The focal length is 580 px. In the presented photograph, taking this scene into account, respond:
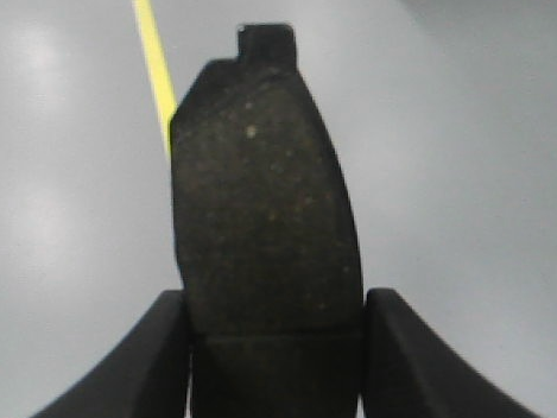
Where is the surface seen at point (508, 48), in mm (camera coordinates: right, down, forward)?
(822, -576, 2076)

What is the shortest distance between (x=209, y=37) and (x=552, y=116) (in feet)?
3.822

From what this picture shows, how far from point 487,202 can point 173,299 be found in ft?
5.022

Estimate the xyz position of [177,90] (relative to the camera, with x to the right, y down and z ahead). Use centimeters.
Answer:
(-31.8, -37.2, 182.3)

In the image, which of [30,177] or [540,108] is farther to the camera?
[540,108]

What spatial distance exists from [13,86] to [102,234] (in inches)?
28.30

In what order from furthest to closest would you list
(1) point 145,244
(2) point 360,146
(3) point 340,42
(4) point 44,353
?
(3) point 340,42, (2) point 360,146, (1) point 145,244, (4) point 44,353

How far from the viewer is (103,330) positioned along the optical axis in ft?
4.051

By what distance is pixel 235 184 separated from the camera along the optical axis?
0.118 m

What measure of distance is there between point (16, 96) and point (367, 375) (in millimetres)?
1886

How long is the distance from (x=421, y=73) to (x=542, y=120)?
40.9 cm

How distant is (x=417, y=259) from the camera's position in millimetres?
1402

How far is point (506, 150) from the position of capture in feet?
5.529

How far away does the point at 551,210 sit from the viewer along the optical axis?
1.526m

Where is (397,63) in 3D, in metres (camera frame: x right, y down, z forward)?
(0.406, -0.498, 1.983)

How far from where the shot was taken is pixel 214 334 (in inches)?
4.64

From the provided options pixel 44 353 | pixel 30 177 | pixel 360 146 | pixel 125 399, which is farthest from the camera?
pixel 360 146

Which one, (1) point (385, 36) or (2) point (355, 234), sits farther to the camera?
(1) point (385, 36)

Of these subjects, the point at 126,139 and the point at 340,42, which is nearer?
the point at 126,139

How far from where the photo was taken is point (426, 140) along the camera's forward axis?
1704 millimetres

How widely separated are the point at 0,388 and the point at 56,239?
371 millimetres

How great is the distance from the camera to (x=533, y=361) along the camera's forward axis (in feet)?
4.027

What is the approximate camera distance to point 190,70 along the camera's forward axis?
1907mm
